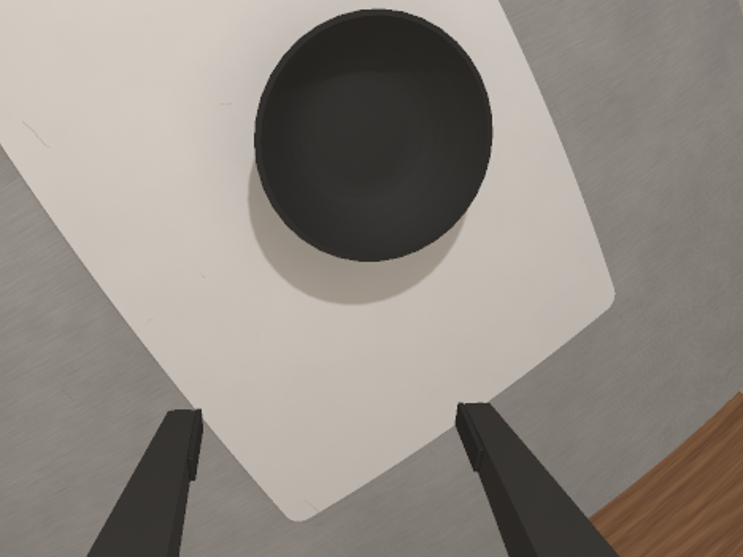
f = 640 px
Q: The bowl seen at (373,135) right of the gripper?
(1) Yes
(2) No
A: 1
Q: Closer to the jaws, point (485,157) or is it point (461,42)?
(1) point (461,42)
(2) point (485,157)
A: 2
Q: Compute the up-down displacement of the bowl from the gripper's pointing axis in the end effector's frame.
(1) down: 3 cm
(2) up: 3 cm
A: 2
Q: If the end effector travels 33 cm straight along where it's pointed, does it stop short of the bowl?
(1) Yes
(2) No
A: 2
